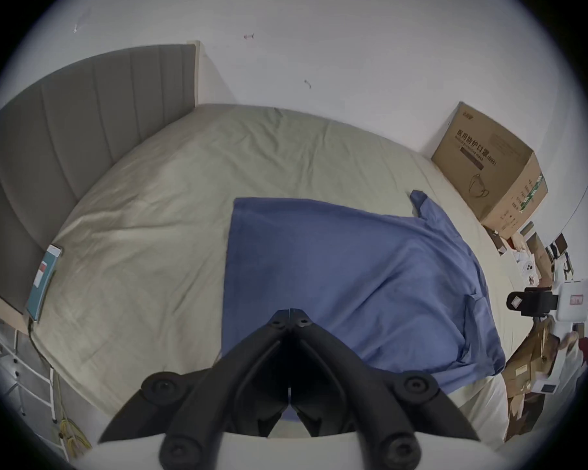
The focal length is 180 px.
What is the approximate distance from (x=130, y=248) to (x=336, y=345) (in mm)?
309

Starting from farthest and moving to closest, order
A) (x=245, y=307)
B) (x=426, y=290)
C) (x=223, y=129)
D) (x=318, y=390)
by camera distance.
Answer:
1. (x=223, y=129)
2. (x=426, y=290)
3. (x=245, y=307)
4. (x=318, y=390)

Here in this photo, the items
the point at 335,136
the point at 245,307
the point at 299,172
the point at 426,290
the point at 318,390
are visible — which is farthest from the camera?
the point at 335,136

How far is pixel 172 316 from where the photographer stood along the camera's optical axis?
176 mm

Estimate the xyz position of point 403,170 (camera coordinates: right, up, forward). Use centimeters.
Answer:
(42.9, 25.0, 61.3)

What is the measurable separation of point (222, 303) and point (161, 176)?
32.4cm

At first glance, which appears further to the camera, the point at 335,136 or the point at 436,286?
the point at 335,136

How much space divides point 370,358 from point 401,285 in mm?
141

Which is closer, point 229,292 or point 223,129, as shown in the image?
point 229,292

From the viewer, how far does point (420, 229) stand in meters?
0.374

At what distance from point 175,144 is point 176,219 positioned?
12.91 inches

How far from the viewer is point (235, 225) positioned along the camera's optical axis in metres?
0.284

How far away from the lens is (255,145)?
0.474 metres

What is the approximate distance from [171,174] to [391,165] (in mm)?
712

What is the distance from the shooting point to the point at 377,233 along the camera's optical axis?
0.344 m

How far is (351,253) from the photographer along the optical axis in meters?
0.298

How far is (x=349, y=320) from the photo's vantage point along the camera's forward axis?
0.225 meters

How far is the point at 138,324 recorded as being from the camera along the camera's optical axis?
155 mm

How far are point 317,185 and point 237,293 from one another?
288 mm

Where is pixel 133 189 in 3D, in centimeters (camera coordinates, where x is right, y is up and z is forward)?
(-34.3, 9.9, 28.9)

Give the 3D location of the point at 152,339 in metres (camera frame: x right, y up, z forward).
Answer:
(-0.165, -0.124, 0.151)

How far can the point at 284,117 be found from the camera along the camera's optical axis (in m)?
0.705

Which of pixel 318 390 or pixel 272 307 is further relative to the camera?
pixel 272 307
